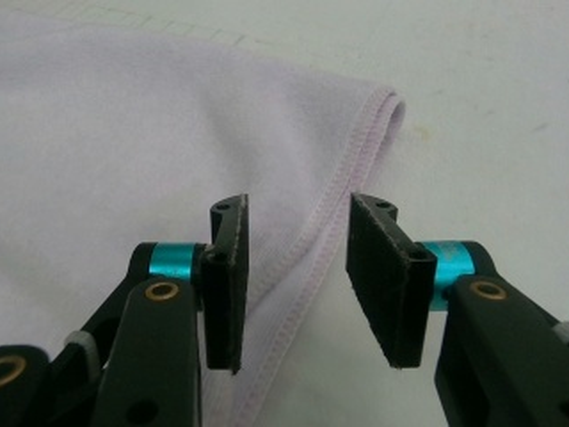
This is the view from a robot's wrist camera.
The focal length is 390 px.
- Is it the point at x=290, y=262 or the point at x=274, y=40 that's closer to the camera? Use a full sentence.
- In the comparison between the point at x=290, y=262 and the point at x=274, y=40, the closer to the camera is the point at x=290, y=262.
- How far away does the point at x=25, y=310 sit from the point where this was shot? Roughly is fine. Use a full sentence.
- The camera's distance to the point at x=25, y=310 comes out to 14 centimetres.
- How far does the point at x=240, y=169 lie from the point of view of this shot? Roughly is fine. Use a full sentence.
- The picture puts the point at x=240, y=169 at a depth of 17 centimetres.
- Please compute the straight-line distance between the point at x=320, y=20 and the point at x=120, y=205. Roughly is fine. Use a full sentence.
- The point at x=120, y=205 lies at a distance from the point at x=320, y=20 of about 18 centimetres.
